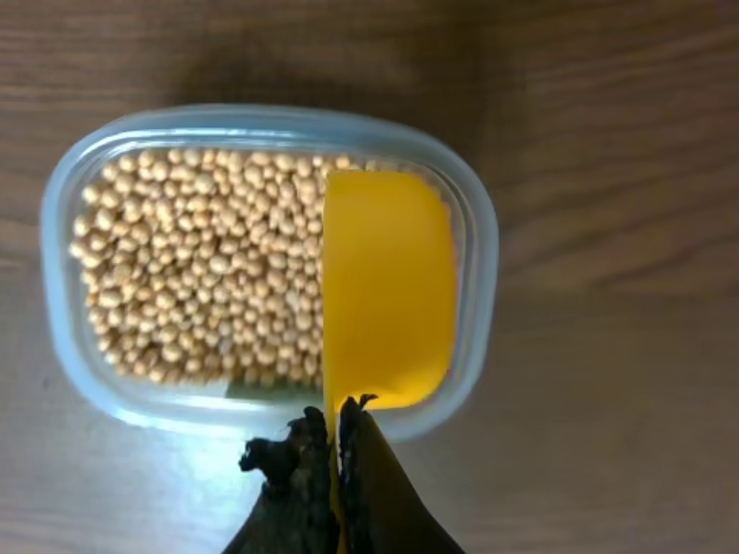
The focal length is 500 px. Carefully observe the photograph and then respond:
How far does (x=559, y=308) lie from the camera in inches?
10.28

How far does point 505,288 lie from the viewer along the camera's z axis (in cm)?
25.7

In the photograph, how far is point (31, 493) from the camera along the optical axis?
0.900 ft

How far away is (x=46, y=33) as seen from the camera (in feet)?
0.690

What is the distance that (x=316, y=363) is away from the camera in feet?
0.673

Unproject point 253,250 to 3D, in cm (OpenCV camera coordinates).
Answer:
(-4.7, -1.1, 19.9)

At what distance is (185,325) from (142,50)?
0.418 ft

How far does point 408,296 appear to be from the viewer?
0.367 feet

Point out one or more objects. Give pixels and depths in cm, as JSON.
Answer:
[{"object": "container", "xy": [56, 293], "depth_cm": 17.1}, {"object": "scoop", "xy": [388, 287], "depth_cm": 11.1}]

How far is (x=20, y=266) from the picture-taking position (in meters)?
0.238

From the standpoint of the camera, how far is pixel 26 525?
0.919 ft

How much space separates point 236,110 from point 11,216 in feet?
0.498

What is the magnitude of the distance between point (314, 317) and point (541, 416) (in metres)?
0.146

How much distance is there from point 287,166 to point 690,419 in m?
0.252

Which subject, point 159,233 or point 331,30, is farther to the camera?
point 331,30

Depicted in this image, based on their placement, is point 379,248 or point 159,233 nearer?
point 379,248

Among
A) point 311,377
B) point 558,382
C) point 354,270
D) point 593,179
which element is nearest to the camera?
point 354,270

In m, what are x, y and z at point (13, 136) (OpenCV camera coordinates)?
(-0.170, -0.068, 0.221)
